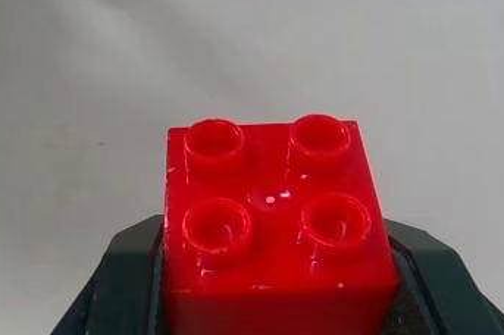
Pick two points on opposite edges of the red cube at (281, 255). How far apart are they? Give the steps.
Real span: about 2.9 cm
Edge pixels: (165, 261), (390, 251)
Apparent span = sqrt((390 - 165)^2 + (261 - 251)^2) = 225 px
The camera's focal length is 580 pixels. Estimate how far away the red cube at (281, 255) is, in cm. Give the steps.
Depth = focal length * real span / apparent span = 580 * 2.9 / 225 = 7.5 cm
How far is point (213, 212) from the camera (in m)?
0.077
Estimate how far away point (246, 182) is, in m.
0.084
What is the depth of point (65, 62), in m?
0.164
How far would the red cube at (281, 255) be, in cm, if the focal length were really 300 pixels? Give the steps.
Depth = focal length * real span / apparent span = 300 * 2.9 / 225 = 3.9 cm
